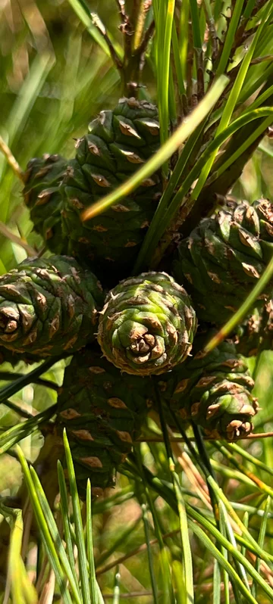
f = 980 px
Question: how far away is the grass blade at (162, 151) from the green pine cone at (102, 177)
Answer: My estimate is 7.0 centimeters.

Question: For this image, determine the depth of the green pine cone at (102, 177).
Answer: I'd estimate 26.0 centimeters.

Question: will need to grip the green pine cone at (102, 177), how wide is it
Answer: It's about 2.6 centimeters across.

Question: How far is the grass blade at (162, 151) from me, looking through this camera?
Answer: The depth is 19.1 centimeters.

Question: Longest side of the green pine cone at (102, 177) — how long?
Answer: Estimated 4.8 centimeters.

